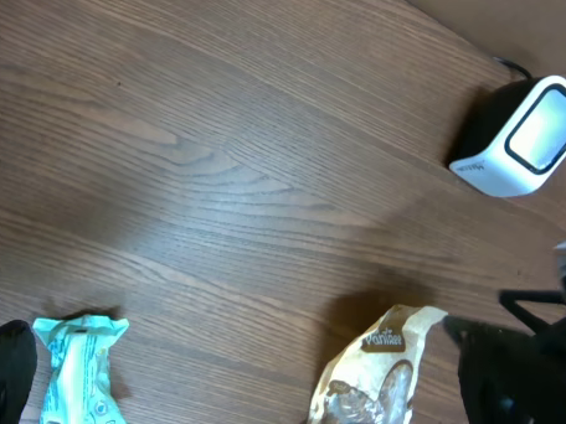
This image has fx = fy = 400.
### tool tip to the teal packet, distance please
29.3 cm

